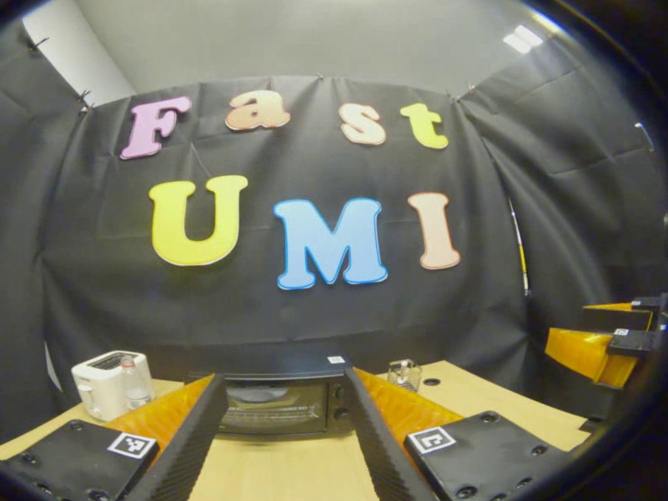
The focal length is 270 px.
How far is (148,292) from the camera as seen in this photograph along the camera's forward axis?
70.4 centimetres

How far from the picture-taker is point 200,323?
73.2 cm

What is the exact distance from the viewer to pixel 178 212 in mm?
768

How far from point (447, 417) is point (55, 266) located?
1.184 meters

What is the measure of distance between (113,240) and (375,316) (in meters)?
0.943

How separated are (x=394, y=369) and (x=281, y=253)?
53.2cm

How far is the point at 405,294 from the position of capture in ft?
2.809

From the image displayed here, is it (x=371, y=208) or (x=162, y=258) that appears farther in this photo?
(x=371, y=208)

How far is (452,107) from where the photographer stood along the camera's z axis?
1.087 meters

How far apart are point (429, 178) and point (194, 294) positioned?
3.171 ft

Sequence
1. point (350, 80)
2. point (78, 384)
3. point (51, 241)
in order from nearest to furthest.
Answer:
1. point (78, 384)
2. point (51, 241)
3. point (350, 80)

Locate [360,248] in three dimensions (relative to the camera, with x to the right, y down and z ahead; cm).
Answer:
(8.8, -0.6, 87.0)

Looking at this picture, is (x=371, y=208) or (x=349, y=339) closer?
(x=349, y=339)

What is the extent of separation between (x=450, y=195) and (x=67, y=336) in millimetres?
1621

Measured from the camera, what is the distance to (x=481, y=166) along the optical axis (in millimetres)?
1013

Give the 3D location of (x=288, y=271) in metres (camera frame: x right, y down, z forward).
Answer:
(-0.142, 0.074, 0.819)

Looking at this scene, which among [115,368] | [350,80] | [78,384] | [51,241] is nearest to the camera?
[78,384]

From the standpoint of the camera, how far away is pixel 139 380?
38.9 centimetres

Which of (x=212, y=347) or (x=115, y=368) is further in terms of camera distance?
(x=212, y=347)

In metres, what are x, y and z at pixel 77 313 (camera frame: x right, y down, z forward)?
(-0.912, 0.267, 0.603)

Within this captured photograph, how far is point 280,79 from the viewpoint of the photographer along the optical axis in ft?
3.254

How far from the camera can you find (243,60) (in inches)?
71.53

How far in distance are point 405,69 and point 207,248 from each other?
101.59 inches
